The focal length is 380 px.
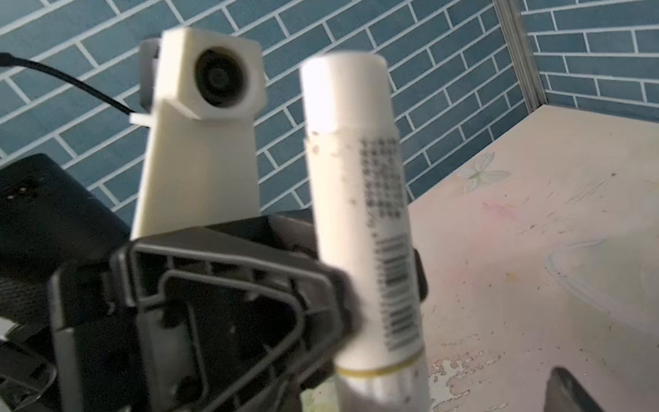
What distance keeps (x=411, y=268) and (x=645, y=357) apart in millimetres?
339

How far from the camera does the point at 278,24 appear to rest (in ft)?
2.070

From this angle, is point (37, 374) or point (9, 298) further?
point (37, 374)

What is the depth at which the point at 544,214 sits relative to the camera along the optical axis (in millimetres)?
489

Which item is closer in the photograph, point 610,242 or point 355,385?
point 355,385

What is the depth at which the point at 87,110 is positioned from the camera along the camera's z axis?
62.8 cm

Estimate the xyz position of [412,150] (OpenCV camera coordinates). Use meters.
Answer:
(0.169, -0.104, 0.743)

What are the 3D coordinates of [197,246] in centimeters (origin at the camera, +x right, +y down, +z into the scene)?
(-3.8, 1.1, 13.2)

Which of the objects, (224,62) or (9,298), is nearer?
(224,62)

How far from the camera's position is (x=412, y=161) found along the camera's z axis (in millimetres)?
753

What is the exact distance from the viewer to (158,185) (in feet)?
0.553

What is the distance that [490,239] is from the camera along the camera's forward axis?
51.5 centimetres

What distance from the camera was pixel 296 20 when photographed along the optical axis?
63.4 cm

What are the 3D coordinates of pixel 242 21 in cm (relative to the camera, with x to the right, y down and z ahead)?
(-12.9, -26.9, 62.2)

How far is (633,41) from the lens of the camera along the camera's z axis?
1.563ft

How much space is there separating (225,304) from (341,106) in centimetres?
7.9

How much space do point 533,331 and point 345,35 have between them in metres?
0.519

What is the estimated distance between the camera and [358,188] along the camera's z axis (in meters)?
0.097

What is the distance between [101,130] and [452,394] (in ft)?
1.914

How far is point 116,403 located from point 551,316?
38.3 centimetres

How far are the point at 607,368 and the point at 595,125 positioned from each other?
41.2 centimetres

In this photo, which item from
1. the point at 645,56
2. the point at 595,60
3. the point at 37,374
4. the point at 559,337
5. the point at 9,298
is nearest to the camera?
the point at 9,298

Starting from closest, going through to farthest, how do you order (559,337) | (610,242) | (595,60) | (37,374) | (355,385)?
(355,385) → (37,374) → (559,337) → (610,242) → (595,60)
